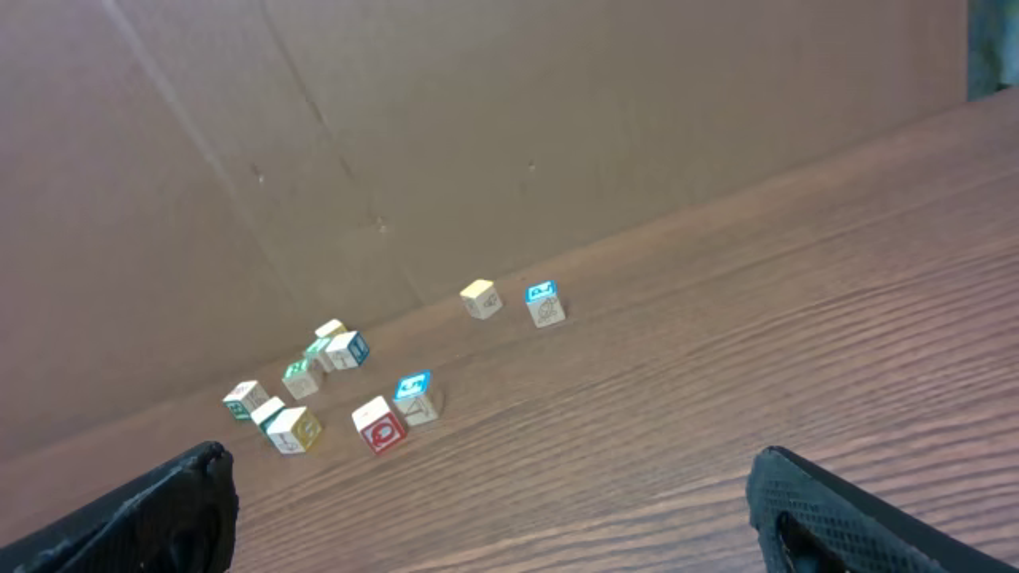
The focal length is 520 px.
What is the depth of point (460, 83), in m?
0.539
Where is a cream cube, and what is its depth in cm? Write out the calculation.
Pixel: (295, 428)
Edges: (277, 448), (311, 414)
Apparent size = √((311 - 277)² + (448 - 414)²) = 48 px
Real size ≈ 4.2 cm
Depth = focal length · real size / apparent size = 520 · 4.2 / 48 = 45.5 cm
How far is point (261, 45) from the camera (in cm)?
52.3
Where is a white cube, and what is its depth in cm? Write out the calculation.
Pixel: (543, 293)
Edges: (538, 284), (550, 323)
Apparent size = √((550 - 538)² + (323 - 284)²) = 41 px
Real size ≈ 3.9 cm
Depth = focal length · real size / apparent size = 520 · 3.9 / 41 = 49.5 cm
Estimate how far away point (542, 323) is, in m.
0.494
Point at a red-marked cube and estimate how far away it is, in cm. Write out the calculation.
Pixel: (376, 422)
Edges: (364, 404), (391, 445)
Apparent size = √((391 - 364)² + (445 - 404)²) = 49 px
Real size ≈ 4.1 cm
Depth = focal length · real size / apparent size = 520 · 4.1 / 49 = 43.5 cm
